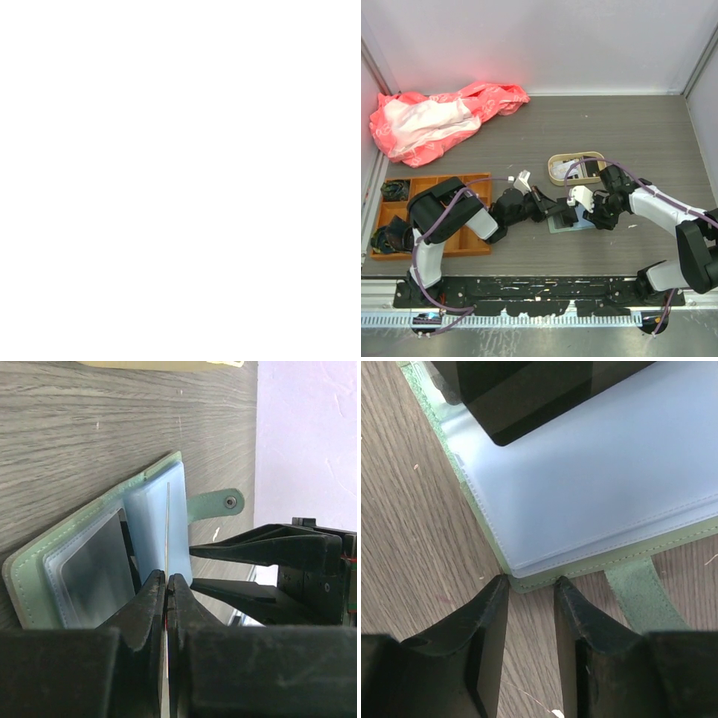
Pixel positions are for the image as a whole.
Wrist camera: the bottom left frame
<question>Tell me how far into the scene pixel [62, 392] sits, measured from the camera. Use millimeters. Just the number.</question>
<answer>122</answer>
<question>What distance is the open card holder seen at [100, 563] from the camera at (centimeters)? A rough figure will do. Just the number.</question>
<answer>15</answer>
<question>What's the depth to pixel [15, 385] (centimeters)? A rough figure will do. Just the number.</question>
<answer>10</answer>
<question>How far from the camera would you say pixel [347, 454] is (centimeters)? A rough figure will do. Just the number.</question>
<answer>56</answer>
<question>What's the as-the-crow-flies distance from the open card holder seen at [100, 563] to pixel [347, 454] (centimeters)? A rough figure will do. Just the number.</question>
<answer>55</answer>
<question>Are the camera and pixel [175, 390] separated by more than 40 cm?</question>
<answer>no</answer>
